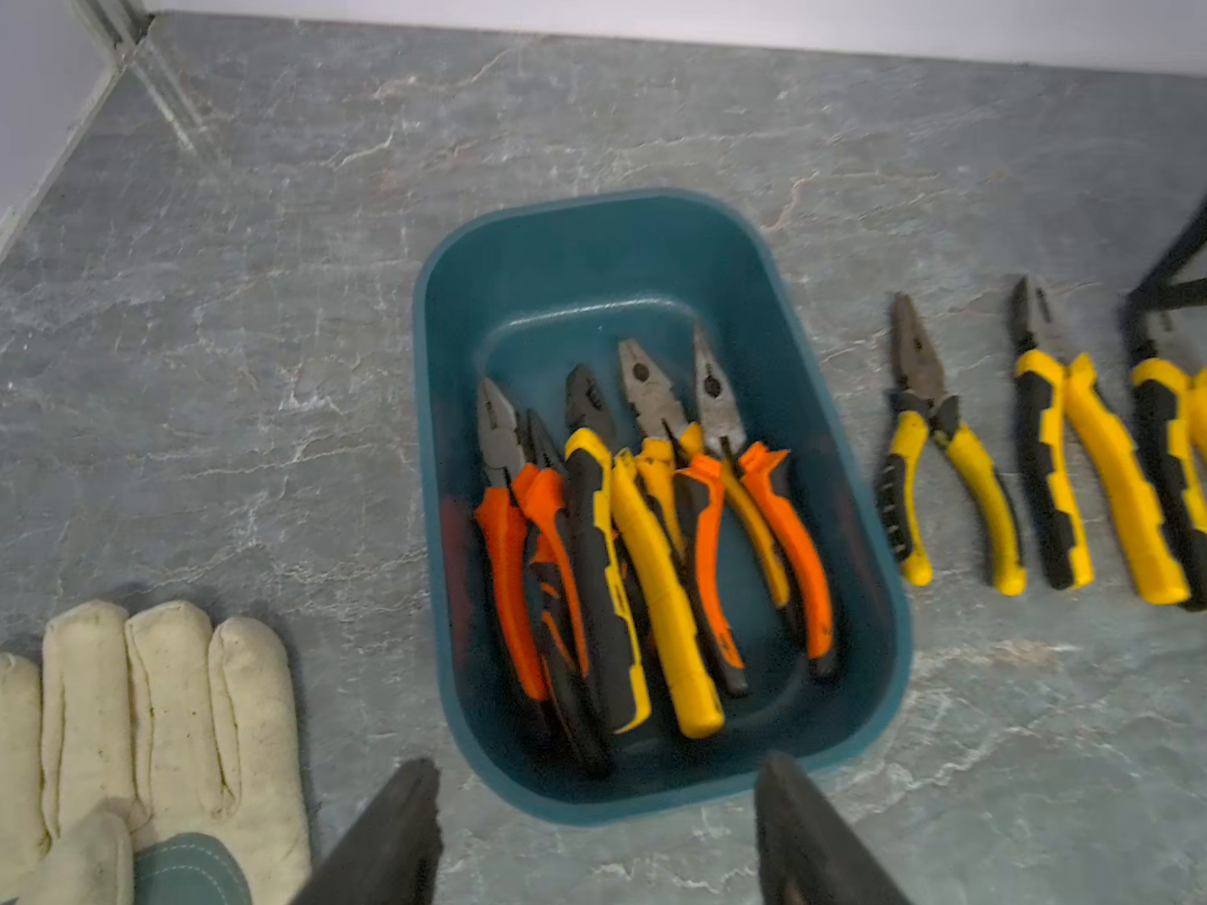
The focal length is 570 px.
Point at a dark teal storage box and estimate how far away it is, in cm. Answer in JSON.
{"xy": [546, 281], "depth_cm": 30.7}
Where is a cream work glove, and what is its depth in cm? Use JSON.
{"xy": [123, 856], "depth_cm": 20.8}
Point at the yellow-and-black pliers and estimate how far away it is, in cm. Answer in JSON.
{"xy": [1059, 387], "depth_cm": 29.3}
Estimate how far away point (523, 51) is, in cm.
42.9
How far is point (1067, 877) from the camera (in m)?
0.22
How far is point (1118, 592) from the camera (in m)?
0.27
